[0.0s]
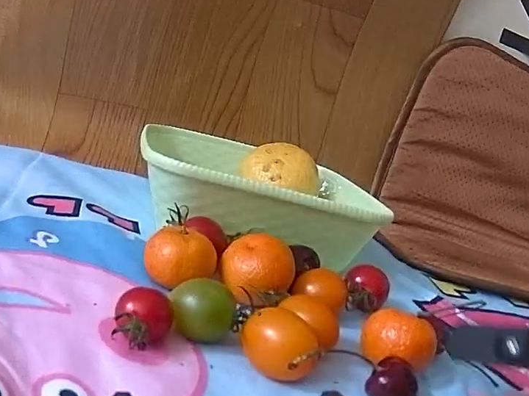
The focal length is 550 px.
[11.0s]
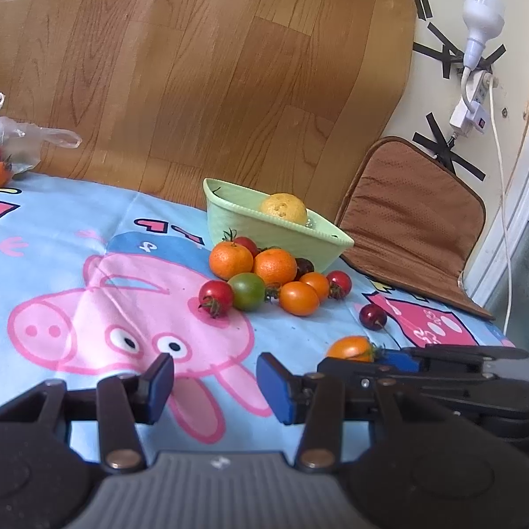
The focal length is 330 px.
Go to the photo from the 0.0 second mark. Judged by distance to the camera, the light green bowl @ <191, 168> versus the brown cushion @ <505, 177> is closer.
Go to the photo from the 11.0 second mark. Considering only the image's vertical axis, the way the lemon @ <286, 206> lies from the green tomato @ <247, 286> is up.
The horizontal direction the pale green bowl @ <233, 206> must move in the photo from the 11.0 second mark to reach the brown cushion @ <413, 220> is right.
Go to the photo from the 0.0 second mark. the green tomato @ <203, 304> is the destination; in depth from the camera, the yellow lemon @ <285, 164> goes closer
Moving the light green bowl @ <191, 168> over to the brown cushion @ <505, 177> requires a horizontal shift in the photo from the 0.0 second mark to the right.
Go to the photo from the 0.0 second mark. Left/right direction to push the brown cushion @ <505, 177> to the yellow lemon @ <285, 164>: left.
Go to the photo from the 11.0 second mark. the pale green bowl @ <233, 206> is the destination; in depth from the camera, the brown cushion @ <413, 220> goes closer
